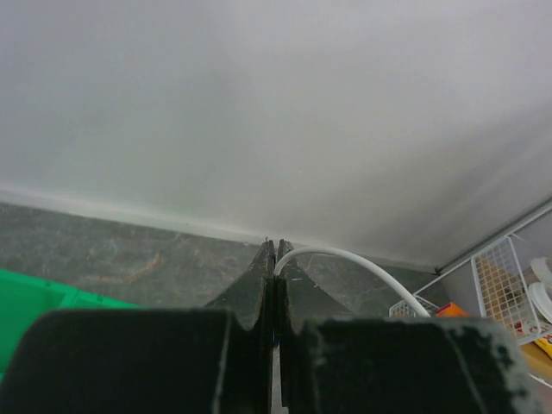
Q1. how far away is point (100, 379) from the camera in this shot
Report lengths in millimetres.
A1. 30 mm

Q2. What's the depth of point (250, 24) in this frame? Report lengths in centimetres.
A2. 41.5 cm

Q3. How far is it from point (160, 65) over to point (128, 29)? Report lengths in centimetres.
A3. 5.4 cm

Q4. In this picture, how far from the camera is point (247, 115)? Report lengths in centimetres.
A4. 51.4 cm

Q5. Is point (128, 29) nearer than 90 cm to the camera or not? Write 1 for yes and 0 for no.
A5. 1

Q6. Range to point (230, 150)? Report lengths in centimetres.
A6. 56.3 cm

